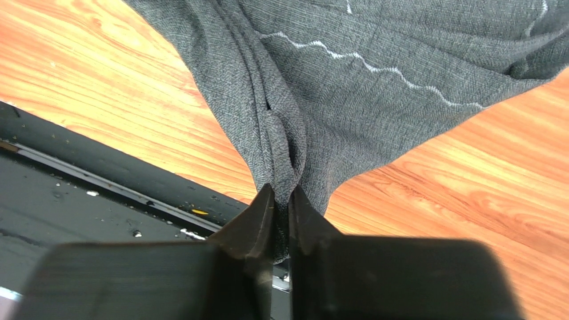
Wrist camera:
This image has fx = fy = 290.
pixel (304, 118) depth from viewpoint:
6.6 inches
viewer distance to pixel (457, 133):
7.3 inches
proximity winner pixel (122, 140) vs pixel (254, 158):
Pixel (254, 158)
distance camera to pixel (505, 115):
7.1 inches
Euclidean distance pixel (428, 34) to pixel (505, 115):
3.0 inches
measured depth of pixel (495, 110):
7.1 inches
